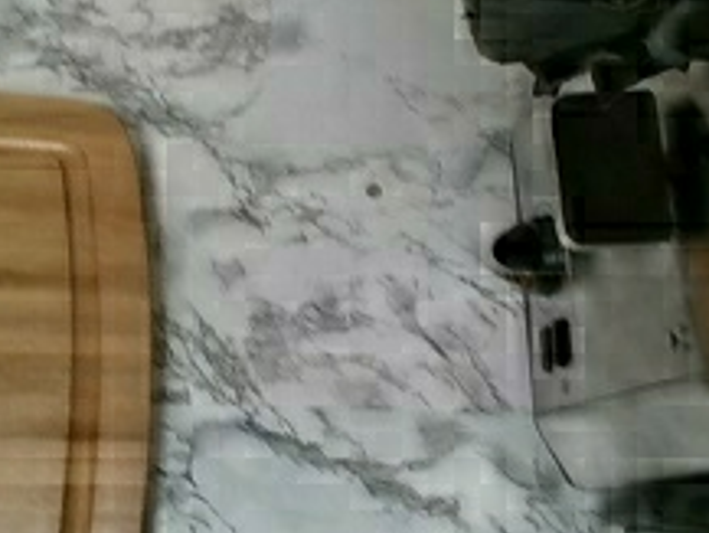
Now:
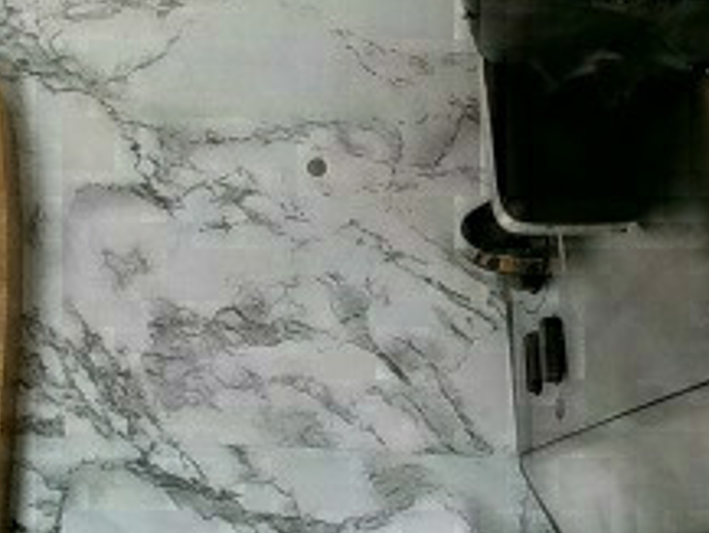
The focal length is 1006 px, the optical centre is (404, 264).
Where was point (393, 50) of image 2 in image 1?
[432, 93]
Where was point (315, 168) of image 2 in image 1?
[372, 191]
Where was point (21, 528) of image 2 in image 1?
[161, 472]
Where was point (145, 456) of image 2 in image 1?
[250, 417]
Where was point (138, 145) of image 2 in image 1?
[234, 177]
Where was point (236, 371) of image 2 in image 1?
[315, 352]
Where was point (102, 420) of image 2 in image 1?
[217, 391]
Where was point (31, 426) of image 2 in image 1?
[165, 397]
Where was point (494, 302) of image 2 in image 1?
[515, 295]
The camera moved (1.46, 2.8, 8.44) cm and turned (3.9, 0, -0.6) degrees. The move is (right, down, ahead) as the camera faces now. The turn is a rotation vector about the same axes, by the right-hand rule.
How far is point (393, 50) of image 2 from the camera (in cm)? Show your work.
In image 1: (432, 93)
Lens distortion: small
With the camera's turn undone = (432, 93) rotated by (-3.9, 0, 0.6) degrees = (433, 163)
Shift in y = 163 − 50 = 113 px
Pixels from centre = 163 − 264 = -101 px
Depth = (focal length × move down − pixels from centre × move ahead) / shift = (1006 × 2.8 − (-101) × 8.44) / 113 = (2816.8 − (-852.44)) / 113 = 3669.24 / 113 = 32.5 cm
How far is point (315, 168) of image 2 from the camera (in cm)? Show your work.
In image 1: (372, 191)
Lens distortion: small
With the camera's turn undone = (372, 191) rotated by (-3.9, 0, 0.6) degrees = (372, 259)
Shift in y = 259 − 168 = 91 px
Pixels from centre = 259 − 264 = -5 px
Depth = (focal length × move down − pixels from centre × move ahead) / shift = (1006 × 2.8 − (-5) × 8.44) / 91 = (2816.8 − (-42.2)) / 91 = 2859 / 91 = 31.4 cm
